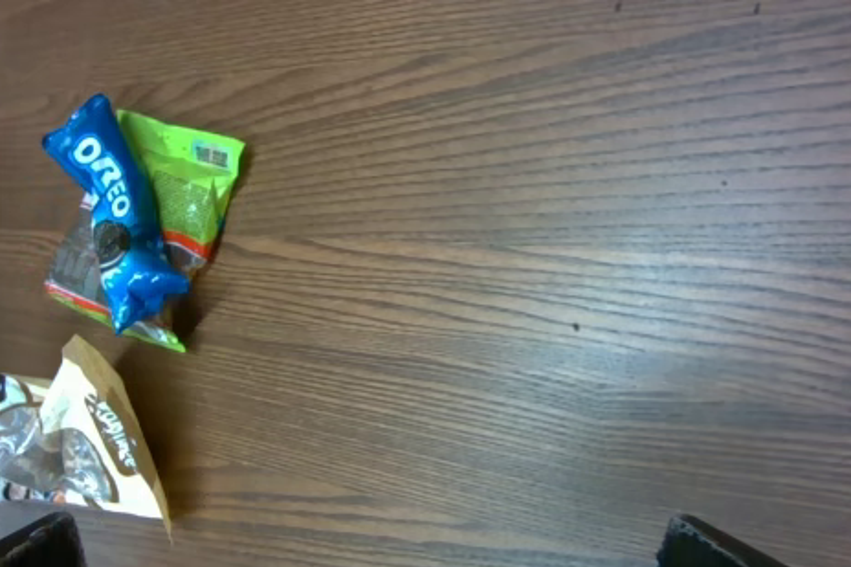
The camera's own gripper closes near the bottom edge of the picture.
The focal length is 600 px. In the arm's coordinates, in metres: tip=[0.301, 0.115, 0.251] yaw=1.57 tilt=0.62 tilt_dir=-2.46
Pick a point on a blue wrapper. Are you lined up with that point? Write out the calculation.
Blue wrapper: at (85, 145)
Going straight down, the gripper lands at: (560, 408)
Offset right in the image ≈ -0.303 m
Offset up in the image ≈ 0.172 m
Image right, in the arm's axes = (cos(yaw), sin(yaw)) = (cos(1.57), sin(1.57)) = (0.001, 1.000)
Image up, in the arm's axes = (-sin(yaw), cos(yaw)) = (-1.000, 0.001)
Move = offset right × image right + offset up × image up = -0.303 × (0.001, 1.000) + 0.172 × (-1.000, 0.001) = (-0.172, -0.303) m
Target = tip + move = (0.301, 0.115) + (-0.172, -0.303) = (0.129, -0.188) m
Length of the move = √((-0.172)² + (-0.303)²) = 0.348 m
Lined up (within 0.02 m)? 0.348 ≥ 0.02, so no
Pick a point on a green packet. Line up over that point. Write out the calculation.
Green packet: at (186, 156)
Going straight down, the gripper lands at: (560, 408)
Offset right in the image ≈ -0.263 m
Offset up in the image ≈ 0.176 m
Image right, in the arm's axes = (cos(yaw), sin(yaw)) = (cos(1.57), sin(1.57)) = (0.001, 1.000)
Image up, in the arm's axes = (-sin(yaw), cos(yaw)) = (-1.000, 0.001)
Move = offset right × image right + offset up × image up = -0.263 × (0.001, 1.000) + 0.176 × (-1.000, 0.001) = (-0.176, -0.263) m
Target = tip + move = (0.301, 0.115) + (-0.176, -0.263) = (0.125, -0.148) m
Length of the move = √((-0.176)² + (-0.263)²) = 0.316 m
Already lined up (within 0.02 m)? 0.316 ≥ 0.02, so no
